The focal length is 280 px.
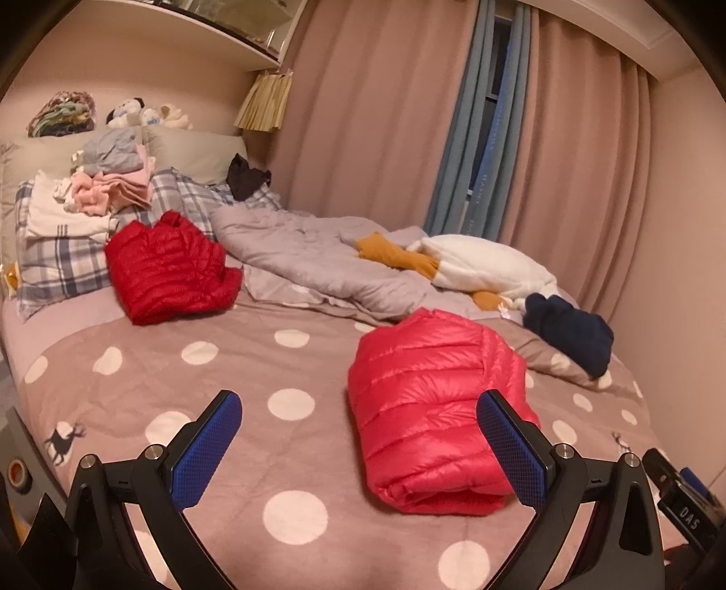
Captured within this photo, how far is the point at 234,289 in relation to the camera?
54.2 centimetres

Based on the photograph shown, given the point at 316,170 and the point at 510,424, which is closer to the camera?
the point at 510,424

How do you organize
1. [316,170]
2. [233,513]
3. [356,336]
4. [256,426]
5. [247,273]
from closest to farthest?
[233,513] → [256,426] → [356,336] → [247,273] → [316,170]

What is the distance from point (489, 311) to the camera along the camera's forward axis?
0.640m

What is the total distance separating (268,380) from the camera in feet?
1.208

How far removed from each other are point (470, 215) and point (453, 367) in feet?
3.421

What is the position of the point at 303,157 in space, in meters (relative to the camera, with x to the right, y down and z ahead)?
(-0.294, -0.779, 1.239)

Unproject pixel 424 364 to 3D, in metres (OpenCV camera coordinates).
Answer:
(0.066, 0.056, 0.292)

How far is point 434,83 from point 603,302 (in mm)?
1333

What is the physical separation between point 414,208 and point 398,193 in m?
0.100

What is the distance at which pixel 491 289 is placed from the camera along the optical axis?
69.0 cm

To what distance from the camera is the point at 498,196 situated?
1.029m

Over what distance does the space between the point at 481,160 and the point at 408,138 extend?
0.348 m

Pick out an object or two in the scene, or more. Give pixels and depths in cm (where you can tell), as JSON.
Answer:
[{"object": "red jacket", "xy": [170, 268], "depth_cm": 43.8}, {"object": "grey quilt", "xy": [309, 259], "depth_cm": 72.7}, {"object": "white plush toy", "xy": [486, 263], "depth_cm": 68.4}, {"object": "blue curtain", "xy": [461, 138], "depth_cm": 99.6}, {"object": "checked pillow", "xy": [64, 263]}, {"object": "dark blue garment", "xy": [572, 331], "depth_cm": 52.7}]

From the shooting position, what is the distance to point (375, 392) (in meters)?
0.275

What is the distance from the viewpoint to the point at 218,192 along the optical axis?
0.878m

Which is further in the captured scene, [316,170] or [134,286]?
[316,170]

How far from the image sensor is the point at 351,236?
38.80 inches
